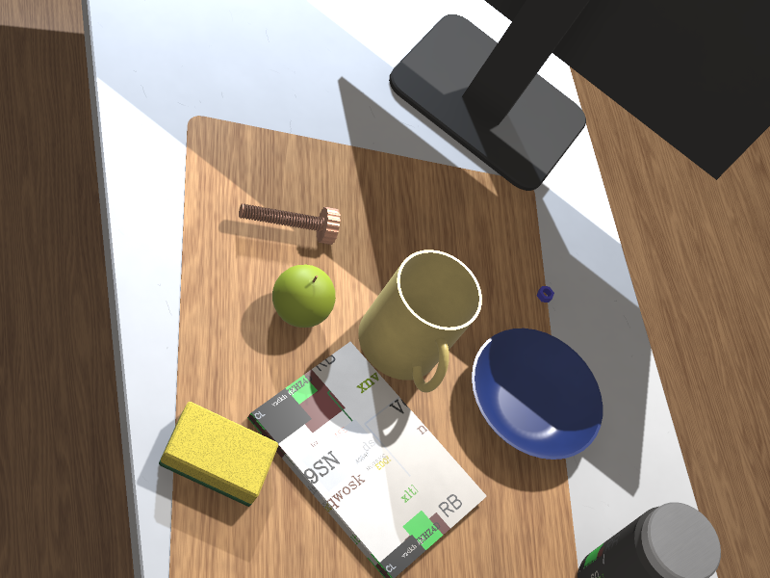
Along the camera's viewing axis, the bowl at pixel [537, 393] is 1.51 m out.
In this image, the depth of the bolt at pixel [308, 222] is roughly 1.49 m.
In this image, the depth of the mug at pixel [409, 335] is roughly 1.40 m.
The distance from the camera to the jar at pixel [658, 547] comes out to 1.30 m.
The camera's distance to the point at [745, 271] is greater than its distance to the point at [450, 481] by 1.28 m.
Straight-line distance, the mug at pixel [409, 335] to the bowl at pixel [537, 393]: 0.19 m.
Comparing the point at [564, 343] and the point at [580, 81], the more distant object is the point at [580, 81].
